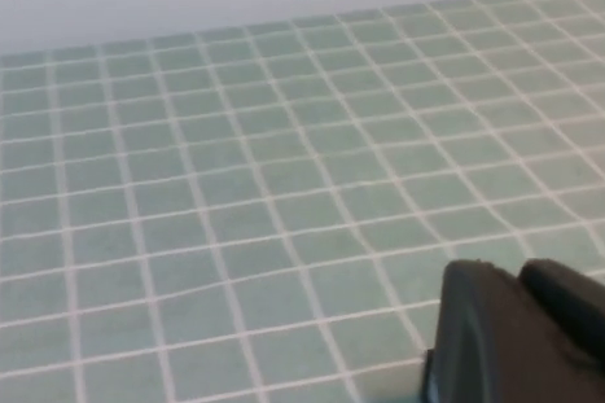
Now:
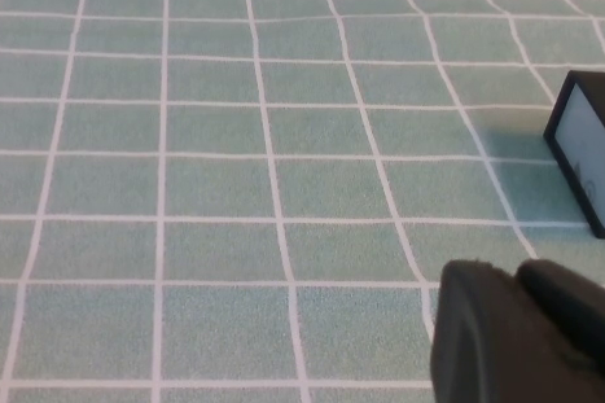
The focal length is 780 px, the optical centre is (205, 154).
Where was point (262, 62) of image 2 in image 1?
[167, 350]
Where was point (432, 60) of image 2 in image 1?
[314, 318]
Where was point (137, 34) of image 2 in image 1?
[50, 339]
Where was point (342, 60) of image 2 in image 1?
[237, 333]
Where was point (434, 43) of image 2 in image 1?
[315, 298]
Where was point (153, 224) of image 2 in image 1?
out of view
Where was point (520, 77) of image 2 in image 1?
[390, 326]
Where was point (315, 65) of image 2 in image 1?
[214, 345]
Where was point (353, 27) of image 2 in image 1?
[242, 290]
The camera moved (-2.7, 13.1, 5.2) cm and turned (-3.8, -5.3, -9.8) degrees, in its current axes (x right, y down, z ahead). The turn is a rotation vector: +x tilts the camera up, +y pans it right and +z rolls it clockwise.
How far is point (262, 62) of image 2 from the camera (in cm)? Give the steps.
In image 1: (167, 350)
Lens distortion: small
With the camera's turn undone = (167, 350) rotated by (3.8, 5.3, 9.8) degrees = (211, 293)
Shift in y = 293 - 62 = 231 px
Pixels from centre = 293 - 154 = 139 px
Depth = (focal length * move down - pixels from centre * move ahead) / shift = (780 * 13.1 - 139 * 5.2) / 231 = (10218 - 722.8) / 231 = 9495.2 / 231 = 41.1 cm
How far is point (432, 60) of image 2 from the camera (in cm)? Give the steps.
In image 1: (314, 318)
Lens distortion: small
With the camera's turn undone = (314, 318) rotated by (3.8, 5.3, 9.8) degrees = (361, 289)
Shift in y = 289 - 60 = 229 px
Pixels from centre = 289 - 154 = 135 px
Depth = (focal length * move down - pixels from centre * move ahead) / shift = (780 * 13.1 - 135 * 5.2) / 229 = (10218 - 702) / 229 = 9516 / 229 = 41.6 cm
